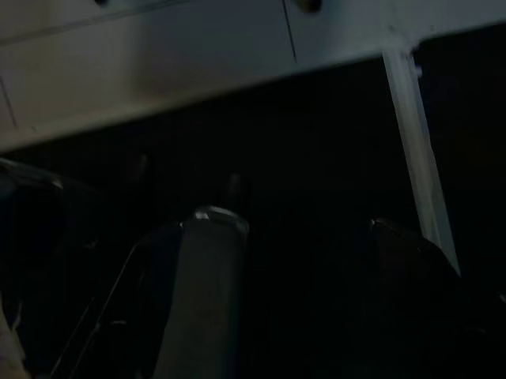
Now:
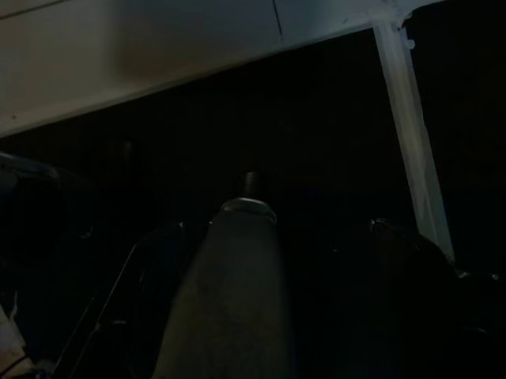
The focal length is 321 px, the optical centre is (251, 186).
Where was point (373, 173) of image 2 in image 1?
[381, 194]
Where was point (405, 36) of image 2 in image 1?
[413, 65]
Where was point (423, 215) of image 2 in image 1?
[430, 236]
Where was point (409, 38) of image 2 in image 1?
[416, 66]
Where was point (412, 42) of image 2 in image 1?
[419, 70]
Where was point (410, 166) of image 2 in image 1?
[418, 189]
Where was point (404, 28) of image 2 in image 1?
[412, 57]
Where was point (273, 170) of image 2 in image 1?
[283, 188]
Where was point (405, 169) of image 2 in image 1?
[413, 191]
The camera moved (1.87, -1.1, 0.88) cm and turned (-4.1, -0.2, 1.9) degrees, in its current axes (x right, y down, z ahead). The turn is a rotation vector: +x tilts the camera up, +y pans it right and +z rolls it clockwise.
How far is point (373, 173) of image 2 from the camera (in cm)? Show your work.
Match in image 1: (381, 194)
Lens distortion: small
With the camera's turn undone = (381, 194) rotated by (4.1, 0.2, -1.9) degrees = (382, 167)
Shift in x = 382 − 373 = 9 px, too small to triangulate
Depth ≈ 50.1 cm
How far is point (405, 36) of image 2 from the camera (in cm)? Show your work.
Match in image 1: (413, 65)
Lens distortion: small
With the camera's turn undone = (413, 65) rotated by (4.1, 0.2, -1.9) degrees = (415, 32)
Shift in x = 415 − 405 = 10 px
Pixels from centre = 415 − 251 = 164 px
Depth = (focal length × move right − pixels from centre × move ahead) / shift = (321 × 1.87 − 164 × 0.88) / 10 = (600.27 − 144.32) / 10 = 455.95 / 10 = 45.6 cm
